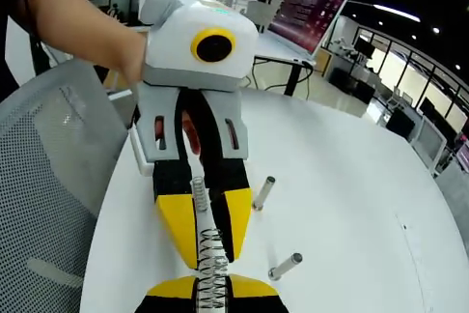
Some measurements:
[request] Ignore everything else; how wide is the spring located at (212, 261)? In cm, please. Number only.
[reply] 1.9
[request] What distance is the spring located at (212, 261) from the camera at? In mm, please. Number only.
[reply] 125
